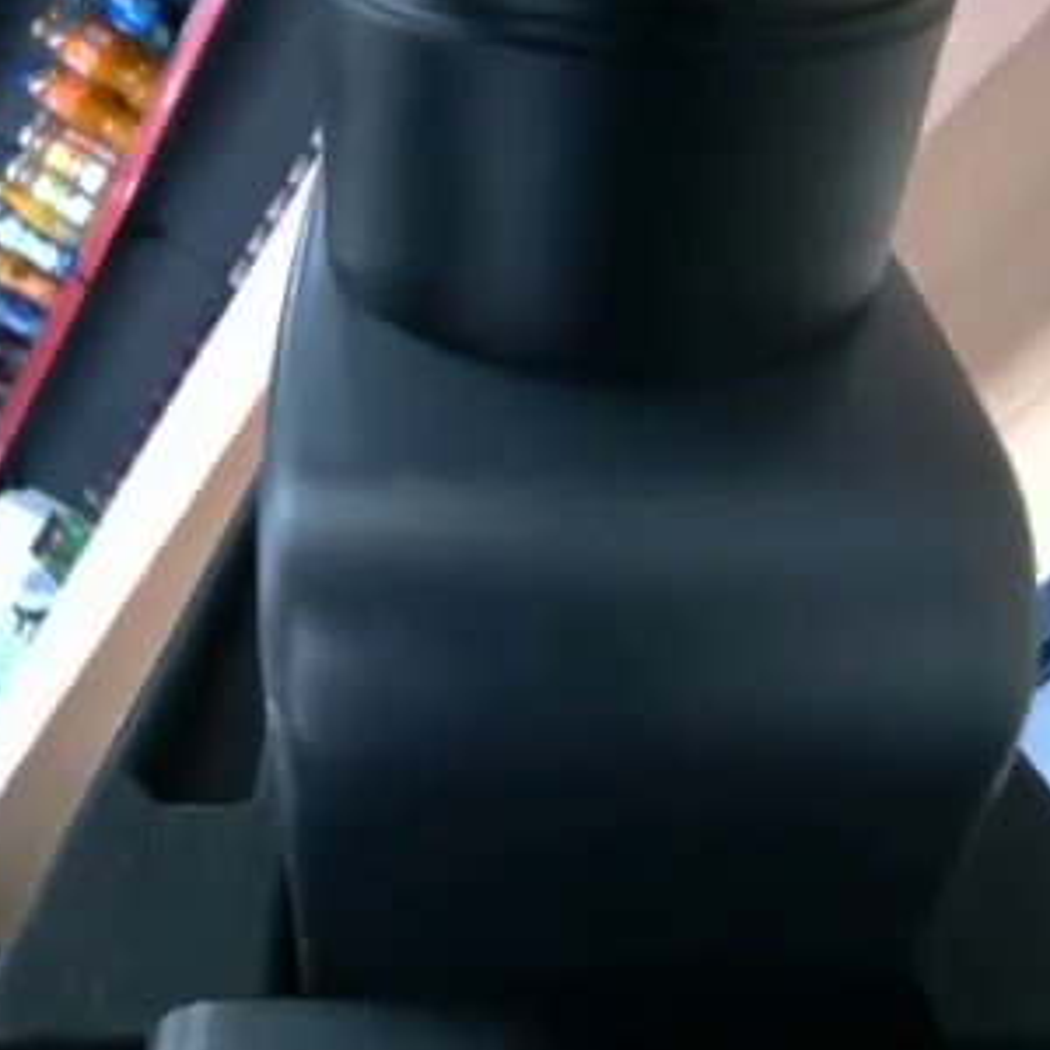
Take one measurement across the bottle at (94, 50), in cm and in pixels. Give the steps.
Real size ~ 20.8 cm
Edge pixels: (41, 19), (155, 87)
Size in pixels = sqrt((155 - 41)**2 + (87 - 19)**2) = 133 px
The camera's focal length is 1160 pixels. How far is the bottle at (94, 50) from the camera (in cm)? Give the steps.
Depth = focal length * real size / size in pixels = 1160 * 20.8 / 133 = 181.4 cm
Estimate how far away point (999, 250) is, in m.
0.340
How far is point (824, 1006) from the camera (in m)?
0.068
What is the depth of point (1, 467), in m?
2.248
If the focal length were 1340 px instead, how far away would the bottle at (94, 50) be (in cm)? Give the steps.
Depth = focal length * real size / size in pixels = 1340 * 20.8 / 133 = 209.6 cm
